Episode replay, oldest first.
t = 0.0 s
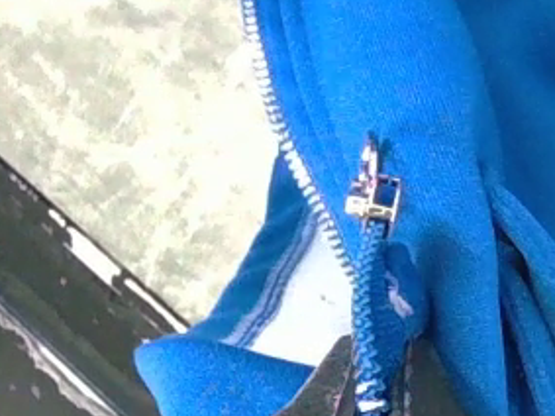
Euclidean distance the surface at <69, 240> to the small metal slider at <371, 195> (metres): 0.315
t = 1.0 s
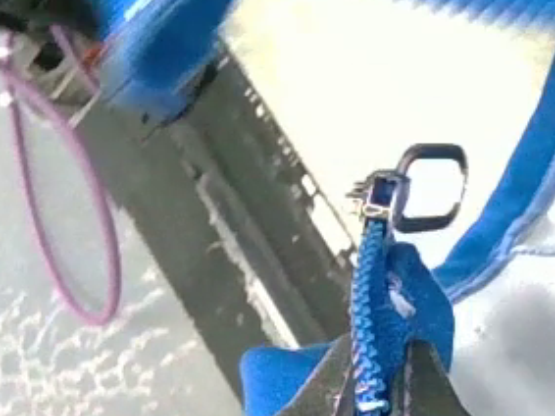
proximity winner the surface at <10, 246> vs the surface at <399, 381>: surface at <399, 381>
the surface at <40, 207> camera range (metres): 0.610
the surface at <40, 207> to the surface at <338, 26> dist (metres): 0.255
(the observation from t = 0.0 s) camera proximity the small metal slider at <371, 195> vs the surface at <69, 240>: small metal slider at <371, 195>
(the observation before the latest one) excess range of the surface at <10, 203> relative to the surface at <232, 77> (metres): 0.075
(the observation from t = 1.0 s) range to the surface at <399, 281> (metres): 0.137
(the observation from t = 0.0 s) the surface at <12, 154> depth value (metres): 0.441
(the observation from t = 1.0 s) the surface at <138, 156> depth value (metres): 0.556
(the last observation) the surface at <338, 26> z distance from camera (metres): 0.474
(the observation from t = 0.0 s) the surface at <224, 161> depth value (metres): 0.379
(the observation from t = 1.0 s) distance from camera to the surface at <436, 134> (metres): 0.440
